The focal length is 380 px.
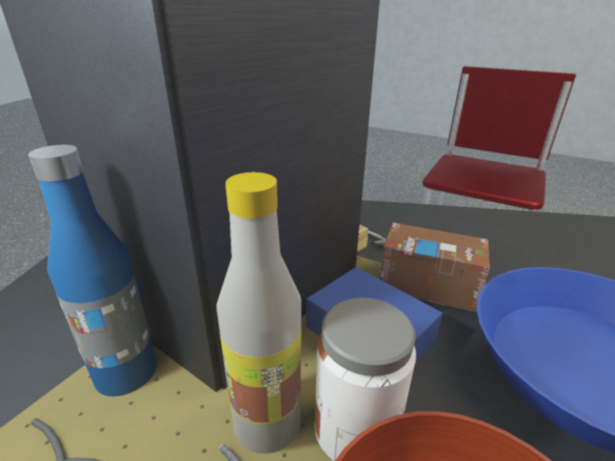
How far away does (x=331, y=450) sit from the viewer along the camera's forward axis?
30.2cm

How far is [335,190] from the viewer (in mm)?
431

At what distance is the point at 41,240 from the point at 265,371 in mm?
2177

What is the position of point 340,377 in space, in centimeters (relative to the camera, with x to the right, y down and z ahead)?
(2.2, 10.0, 25.7)

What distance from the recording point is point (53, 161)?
0.862 ft

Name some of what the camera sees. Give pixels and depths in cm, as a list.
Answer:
- jar (360,369): 24.9 cm
- box (436,265): 45.8 cm
- bottle (93,278): 29.8 cm

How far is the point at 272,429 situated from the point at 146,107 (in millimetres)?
256

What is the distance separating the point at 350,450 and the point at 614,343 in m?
0.359

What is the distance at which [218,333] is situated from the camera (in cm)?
33.6

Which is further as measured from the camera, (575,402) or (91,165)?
(575,402)

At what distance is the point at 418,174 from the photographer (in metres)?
2.842

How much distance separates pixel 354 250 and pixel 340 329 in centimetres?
26.5

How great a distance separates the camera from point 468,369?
1.305ft

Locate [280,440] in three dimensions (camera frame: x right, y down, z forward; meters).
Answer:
(-0.022, 0.173, 0.312)

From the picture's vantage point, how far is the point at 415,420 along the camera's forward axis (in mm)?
275

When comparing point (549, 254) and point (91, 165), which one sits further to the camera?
point (549, 254)

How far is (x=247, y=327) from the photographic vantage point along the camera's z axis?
0.812 feet
